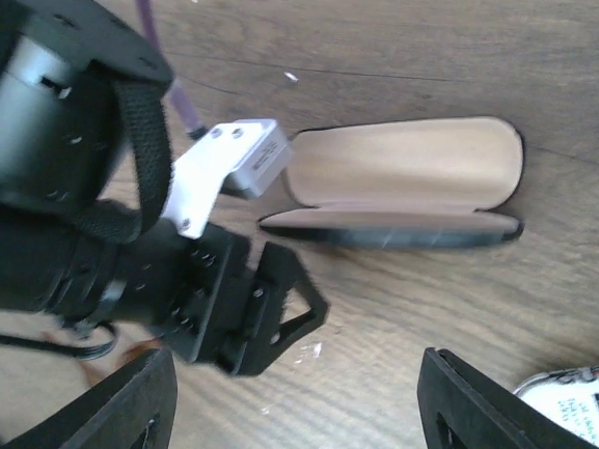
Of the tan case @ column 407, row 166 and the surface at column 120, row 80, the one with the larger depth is the tan case @ column 407, row 166.
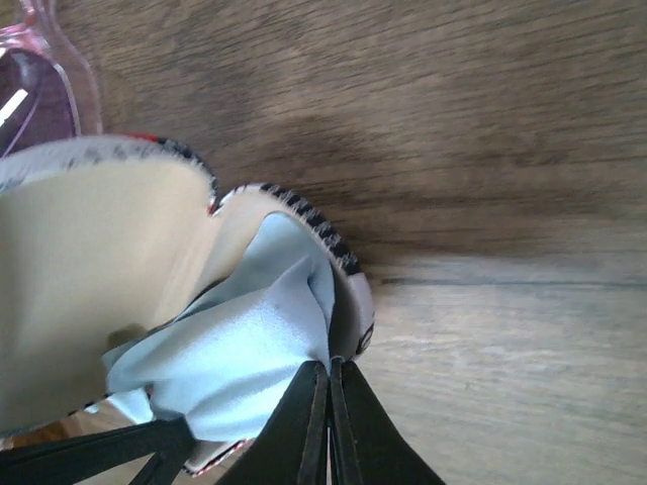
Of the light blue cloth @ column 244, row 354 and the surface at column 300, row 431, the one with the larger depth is the light blue cloth @ column 244, row 354.
